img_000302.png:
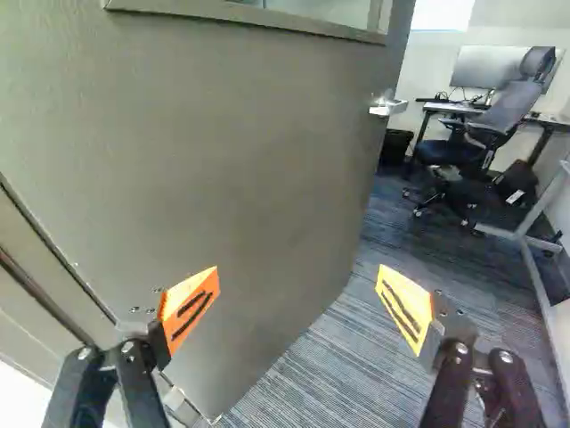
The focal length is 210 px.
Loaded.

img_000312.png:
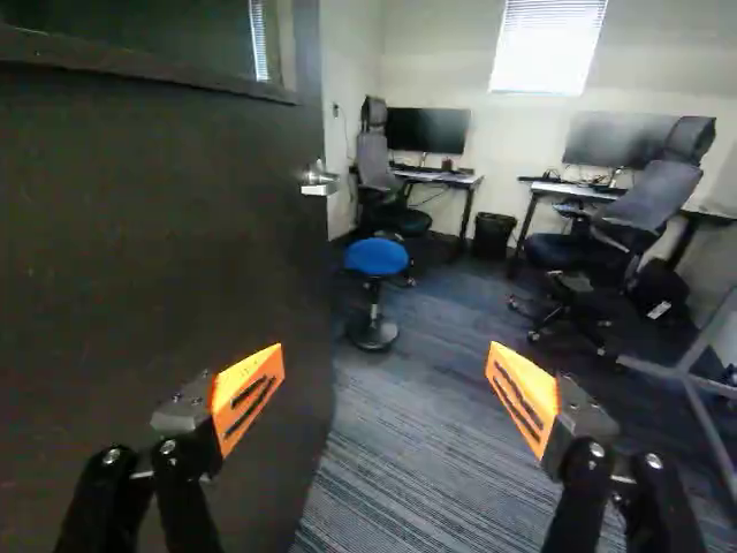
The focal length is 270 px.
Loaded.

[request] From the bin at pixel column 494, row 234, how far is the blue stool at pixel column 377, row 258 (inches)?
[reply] My estimate is 69.0 inches.
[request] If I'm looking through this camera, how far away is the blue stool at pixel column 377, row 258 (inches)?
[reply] 52.4 inches from the camera.
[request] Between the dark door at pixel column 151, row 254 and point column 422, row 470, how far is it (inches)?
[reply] Estimated: 43.5 inches.
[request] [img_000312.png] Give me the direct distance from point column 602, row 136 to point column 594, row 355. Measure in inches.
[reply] Just about 65.3 inches.
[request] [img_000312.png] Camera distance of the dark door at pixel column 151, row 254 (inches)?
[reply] 11.2 inches.
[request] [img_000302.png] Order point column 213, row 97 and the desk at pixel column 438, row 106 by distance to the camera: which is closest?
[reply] Point column 213, row 97, it seems.
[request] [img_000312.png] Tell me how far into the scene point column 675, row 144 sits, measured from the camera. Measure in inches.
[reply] Depth: 51.8 inches.
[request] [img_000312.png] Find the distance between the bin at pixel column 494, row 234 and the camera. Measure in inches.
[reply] The camera is 103.4 inches from the bin at pixel column 494, row 234.
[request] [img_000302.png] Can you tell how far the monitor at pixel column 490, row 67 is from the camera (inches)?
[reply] The depth is 78.8 inches.
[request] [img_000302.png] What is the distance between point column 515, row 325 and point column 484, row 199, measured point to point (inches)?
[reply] About 59.8 inches.
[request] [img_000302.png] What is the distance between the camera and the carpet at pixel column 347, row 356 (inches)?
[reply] 38.9 inches from the camera.
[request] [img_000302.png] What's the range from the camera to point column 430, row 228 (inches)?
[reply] Roughly 68.8 inches from the viewpoint.
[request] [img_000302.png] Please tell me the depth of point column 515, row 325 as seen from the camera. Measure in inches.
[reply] About 42.3 inches from the camera.
